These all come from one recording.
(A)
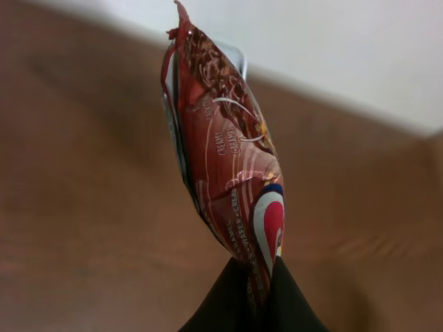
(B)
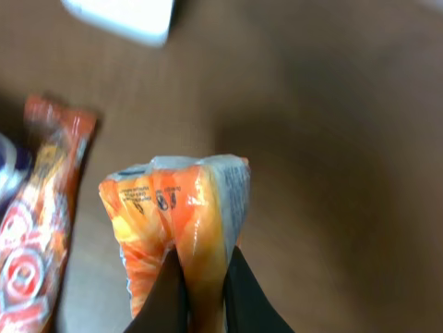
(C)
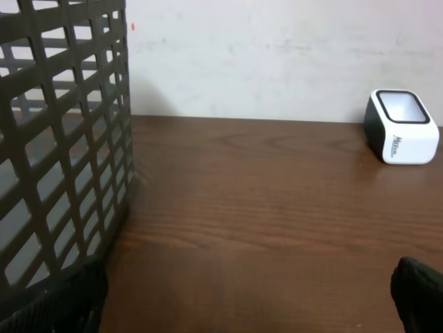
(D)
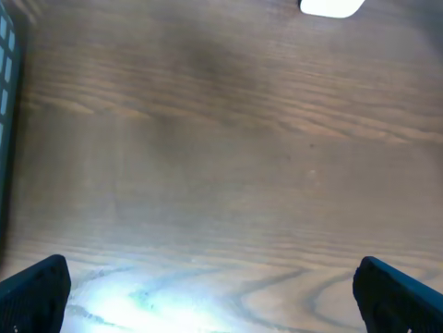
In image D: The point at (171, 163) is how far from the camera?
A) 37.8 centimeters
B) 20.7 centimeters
A

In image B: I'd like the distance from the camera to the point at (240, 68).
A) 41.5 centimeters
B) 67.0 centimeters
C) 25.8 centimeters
C

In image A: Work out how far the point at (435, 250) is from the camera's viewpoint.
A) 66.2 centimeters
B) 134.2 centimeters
A

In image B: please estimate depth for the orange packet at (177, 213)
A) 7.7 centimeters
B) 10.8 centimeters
A

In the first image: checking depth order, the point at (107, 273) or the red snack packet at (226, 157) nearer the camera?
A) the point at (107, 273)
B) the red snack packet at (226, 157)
B

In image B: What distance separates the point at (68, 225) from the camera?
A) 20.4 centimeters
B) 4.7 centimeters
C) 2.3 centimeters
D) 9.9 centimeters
A

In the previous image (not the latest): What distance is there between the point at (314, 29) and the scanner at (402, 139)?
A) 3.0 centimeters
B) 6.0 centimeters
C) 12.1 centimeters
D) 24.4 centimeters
D

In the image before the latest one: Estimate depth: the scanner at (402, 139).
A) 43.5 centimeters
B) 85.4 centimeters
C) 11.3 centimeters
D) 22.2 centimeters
A

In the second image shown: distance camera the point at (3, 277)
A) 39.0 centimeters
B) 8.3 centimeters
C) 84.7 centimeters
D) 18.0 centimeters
D

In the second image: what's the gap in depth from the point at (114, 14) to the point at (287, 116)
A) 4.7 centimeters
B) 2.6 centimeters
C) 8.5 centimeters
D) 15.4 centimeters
A

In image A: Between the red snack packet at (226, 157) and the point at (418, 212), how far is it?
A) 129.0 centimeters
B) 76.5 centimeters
B

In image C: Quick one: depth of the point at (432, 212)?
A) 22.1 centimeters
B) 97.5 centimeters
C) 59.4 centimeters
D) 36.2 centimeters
D

